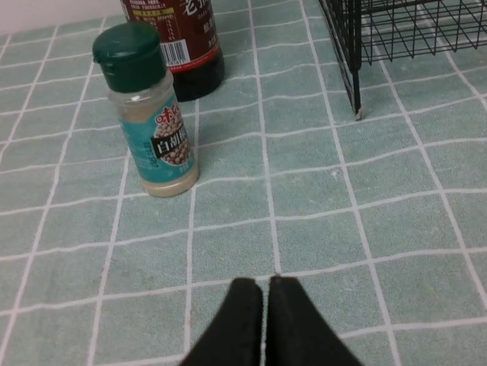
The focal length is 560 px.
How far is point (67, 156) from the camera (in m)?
0.40
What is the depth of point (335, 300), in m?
0.28
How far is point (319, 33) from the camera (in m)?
0.47
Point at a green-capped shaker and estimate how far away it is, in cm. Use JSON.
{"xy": [151, 113], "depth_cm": 31.0}
